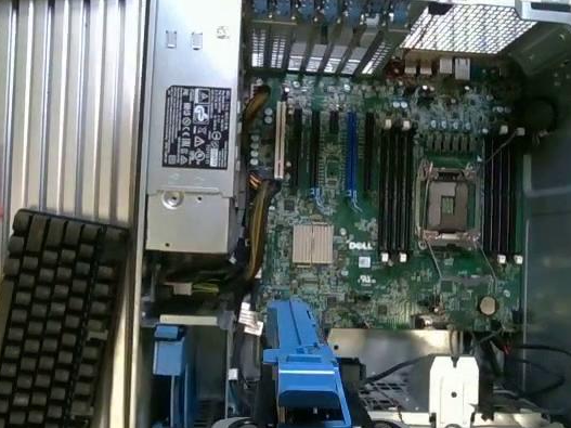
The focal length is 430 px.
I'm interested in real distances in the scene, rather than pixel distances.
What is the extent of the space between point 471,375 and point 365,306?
0.127m

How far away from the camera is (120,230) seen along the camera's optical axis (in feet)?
1.517

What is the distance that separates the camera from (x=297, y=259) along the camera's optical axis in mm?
470

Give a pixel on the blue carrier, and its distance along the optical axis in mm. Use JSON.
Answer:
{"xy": [305, 397], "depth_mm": 104}

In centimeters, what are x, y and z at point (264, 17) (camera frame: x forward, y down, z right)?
(38.2, -17.4, -1.8)

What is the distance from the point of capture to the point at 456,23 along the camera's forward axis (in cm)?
40.7

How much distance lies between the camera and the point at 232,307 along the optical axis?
41.7 cm

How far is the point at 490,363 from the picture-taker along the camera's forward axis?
1.635ft

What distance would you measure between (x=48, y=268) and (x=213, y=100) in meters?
0.271

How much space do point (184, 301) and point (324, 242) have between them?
0.560 ft

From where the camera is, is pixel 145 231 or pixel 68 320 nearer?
pixel 145 231

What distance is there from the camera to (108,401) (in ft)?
1.549

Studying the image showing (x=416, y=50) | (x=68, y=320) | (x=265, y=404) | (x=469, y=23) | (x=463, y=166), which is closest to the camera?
(x=265, y=404)

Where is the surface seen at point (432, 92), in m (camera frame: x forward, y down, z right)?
(0.505, -0.141, 0.171)

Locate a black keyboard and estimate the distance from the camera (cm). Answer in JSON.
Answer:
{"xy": [46, 344], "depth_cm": 43.7}

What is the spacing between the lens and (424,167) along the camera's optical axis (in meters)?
0.498

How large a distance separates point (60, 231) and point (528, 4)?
1.635 feet

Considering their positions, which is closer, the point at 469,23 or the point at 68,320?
the point at 469,23

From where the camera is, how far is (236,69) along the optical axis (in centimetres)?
33.9
